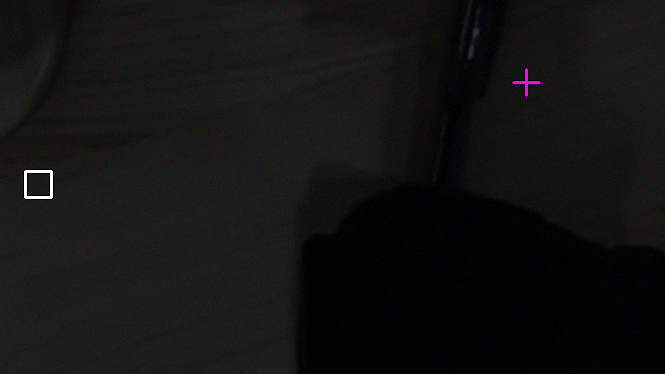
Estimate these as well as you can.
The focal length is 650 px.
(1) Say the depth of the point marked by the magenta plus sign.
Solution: Maybe 210 mm.
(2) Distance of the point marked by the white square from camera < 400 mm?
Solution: yes
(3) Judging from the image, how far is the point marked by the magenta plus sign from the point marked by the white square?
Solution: About 162 mm.
